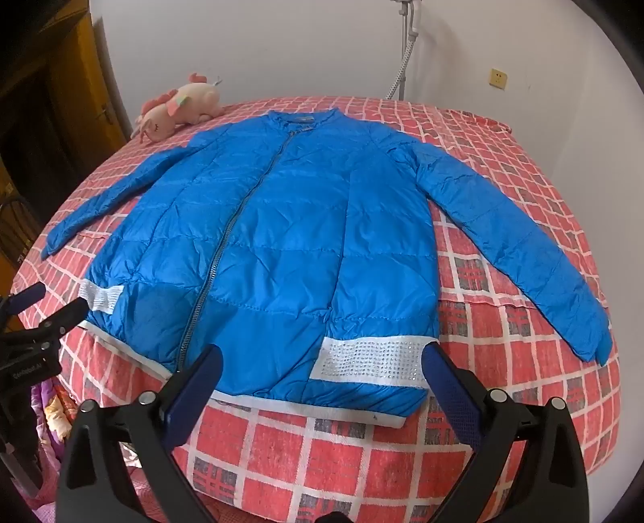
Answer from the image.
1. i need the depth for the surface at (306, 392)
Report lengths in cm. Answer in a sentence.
The surface at (306, 392) lies at roughly 19.0 cm from the camera.
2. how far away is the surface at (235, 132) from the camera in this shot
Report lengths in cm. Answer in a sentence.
Relative to the camera, the surface at (235, 132) sits at a depth of 46.3 cm.
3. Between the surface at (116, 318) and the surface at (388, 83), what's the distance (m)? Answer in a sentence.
The surface at (388, 83) lies at a distance from the surface at (116, 318) of about 1.231 m.
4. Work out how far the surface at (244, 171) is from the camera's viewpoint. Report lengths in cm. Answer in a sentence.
Looking through the camera, the surface at (244, 171) is about 36.0 cm away.
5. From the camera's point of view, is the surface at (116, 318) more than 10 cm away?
Yes
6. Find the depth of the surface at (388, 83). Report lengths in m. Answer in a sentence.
The camera sees the surface at (388, 83) at a depth of 0.843 m.
